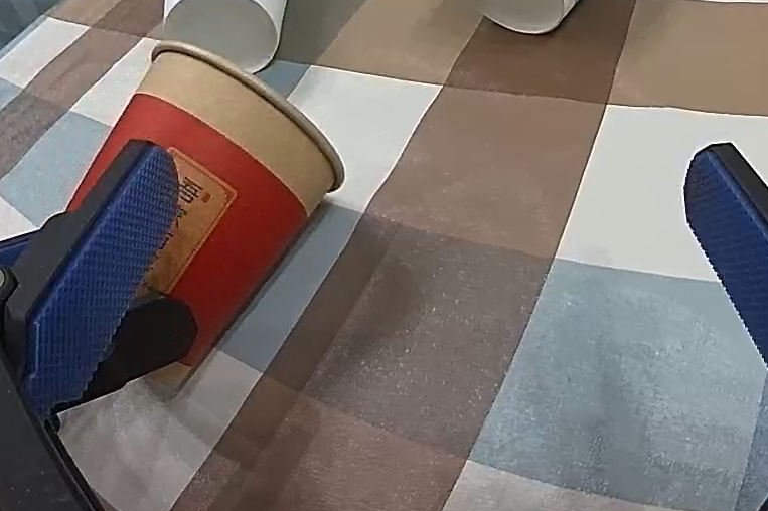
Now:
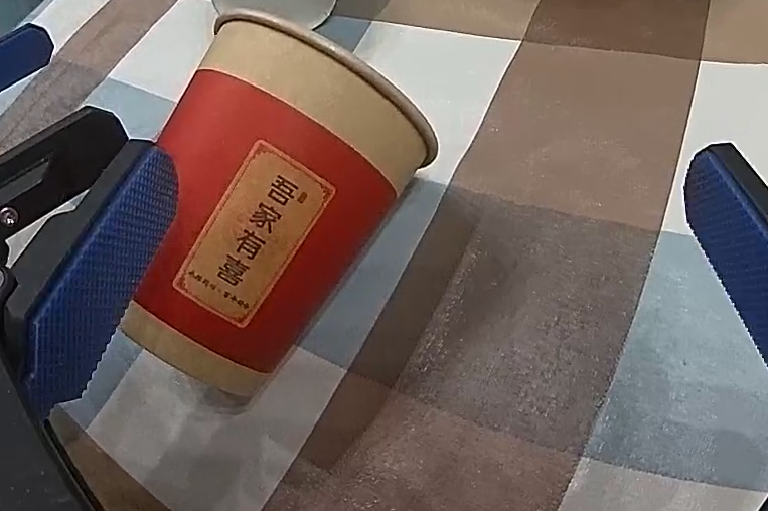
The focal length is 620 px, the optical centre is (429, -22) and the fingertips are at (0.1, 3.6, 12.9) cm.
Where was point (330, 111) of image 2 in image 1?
[247, 134]
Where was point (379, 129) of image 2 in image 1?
[291, 153]
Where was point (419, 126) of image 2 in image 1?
[327, 153]
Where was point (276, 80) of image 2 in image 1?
[200, 105]
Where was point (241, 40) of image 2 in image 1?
[171, 68]
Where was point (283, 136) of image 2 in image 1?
[205, 154]
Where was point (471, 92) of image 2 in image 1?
[392, 130]
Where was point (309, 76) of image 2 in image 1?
[229, 102]
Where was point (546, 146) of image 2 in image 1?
[457, 181]
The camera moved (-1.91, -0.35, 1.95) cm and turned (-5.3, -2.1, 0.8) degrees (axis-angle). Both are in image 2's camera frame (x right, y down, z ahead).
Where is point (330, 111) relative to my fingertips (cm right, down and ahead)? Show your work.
Same point in image 1: (247, 134)
Lens distortion: too large to triangulate
Estimated depth ≈ 14.2 cm
Right of the camera = (x - centre x) × depth / focal length = (330 - 429) × 14.2 / 620 = -2.3 cm
Down from the camera = (y - centre y) × depth / focal length = (111 - (-22)) × 14.2 / 620 = 3.0 cm
Offset = (right, down, depth) - fingertips = (-2.3, 3.0, 14.2) - (0.1, 3.6, 12.9) = (-2.4, -0.6, 1.3) cm
Is that point where the fingertips would close? maybe
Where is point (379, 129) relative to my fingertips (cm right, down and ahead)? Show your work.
Same point in image 1: (291, 153)
Lens distortion: too large to triangulate
Estimated depth ≈ 14.7 cm
Right of the camera = (x - centre x) × depth / focal length = (379 - 429) × 14.7 / 620 = -1.2 cm
Down from the camera = (y - centre y) × depth / focal length = (129 - (-22)) × 14.7 / 620 = 3.6 cm
Offset = (right, down, depth) - fingertips = (-1.2, 3.6, 14.7) - (0.1, 3.6, 12.9) = (-1.3, 0.0, 1.8) cm
Is that point where the fingertips would close? no
